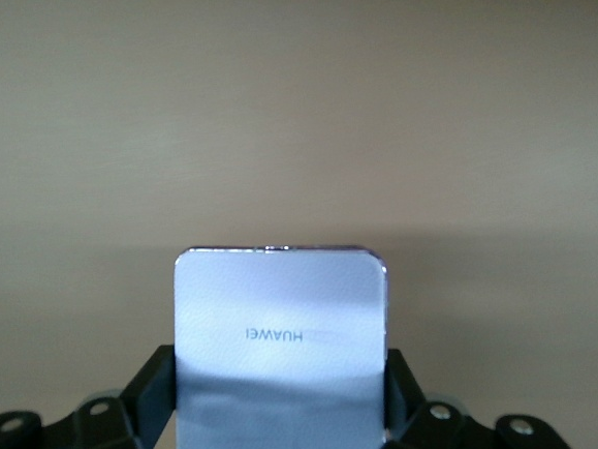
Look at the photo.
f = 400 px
Which is the far one, the spot at pixel 567,336 or the spot at pixel 100,399?
=> the spot at pixel 567,336
For the log: distance between the spot at pixel 430,5 and the phone at 281,356? Roughly is fine.
=> 0.22 m
Work out how far the spot at pixel 426,419 is from the camera's viewpoint. Roughly is fine.
=> 0.10 m
